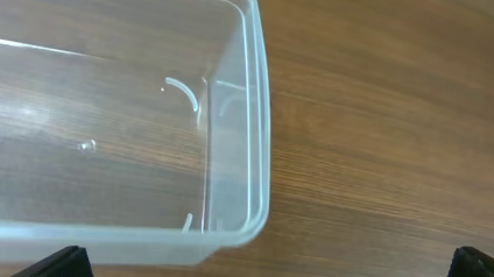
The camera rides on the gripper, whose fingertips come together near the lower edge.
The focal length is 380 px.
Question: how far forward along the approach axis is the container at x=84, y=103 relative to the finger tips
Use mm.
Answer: Roughly 193 mm.

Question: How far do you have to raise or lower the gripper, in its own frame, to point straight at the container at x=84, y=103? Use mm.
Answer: Go 34 mm down.

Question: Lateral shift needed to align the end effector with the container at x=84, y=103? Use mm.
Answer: Approximately 142 mm to the left.

